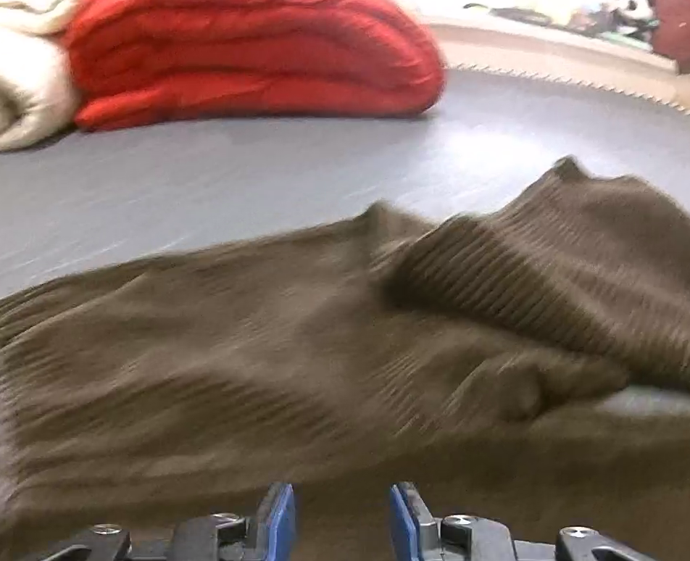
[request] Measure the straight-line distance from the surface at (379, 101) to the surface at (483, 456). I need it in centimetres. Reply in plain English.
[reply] That's roughly 70.0 centimetres.
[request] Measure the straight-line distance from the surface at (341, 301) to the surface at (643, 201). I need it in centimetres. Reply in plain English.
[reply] That's roughly 35.1 centimetres.
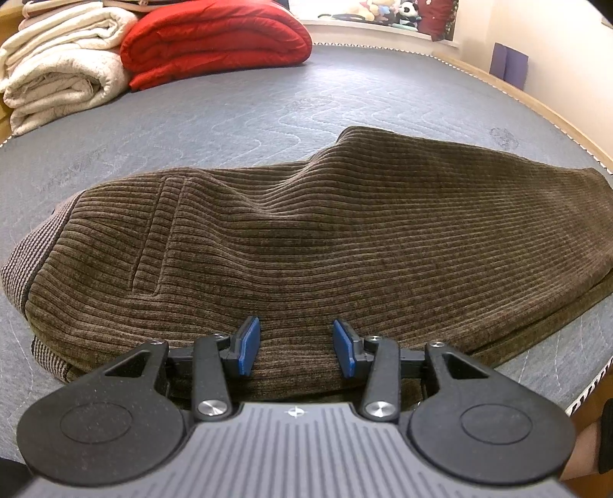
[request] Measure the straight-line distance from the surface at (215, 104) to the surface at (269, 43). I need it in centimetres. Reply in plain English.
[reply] That's roughly 38.7 centimetres.
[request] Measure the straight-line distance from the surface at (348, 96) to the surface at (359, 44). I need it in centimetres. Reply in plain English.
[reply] That's roughly 105.2 centimetres.
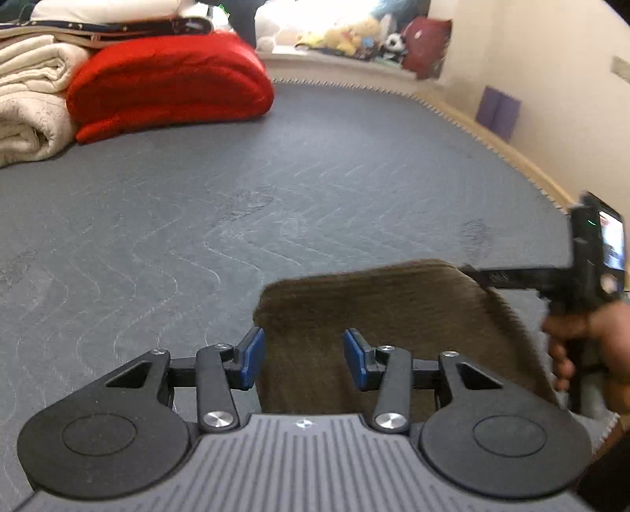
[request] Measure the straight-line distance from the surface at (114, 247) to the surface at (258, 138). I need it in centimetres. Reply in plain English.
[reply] That's roughly 52.3 centimetres.
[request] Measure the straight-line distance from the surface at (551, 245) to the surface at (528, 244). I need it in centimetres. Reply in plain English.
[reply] That's roughly 12.4 centimetres.
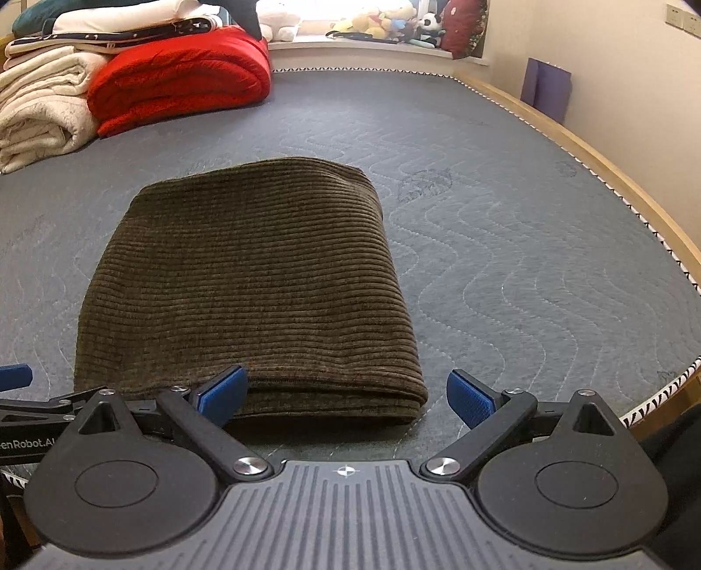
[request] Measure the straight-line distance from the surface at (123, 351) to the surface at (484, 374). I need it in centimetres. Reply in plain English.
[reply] That's roughly 33.6 centimetres.
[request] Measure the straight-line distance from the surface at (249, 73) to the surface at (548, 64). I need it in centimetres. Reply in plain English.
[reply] That's roughly 122.2 centimetres.
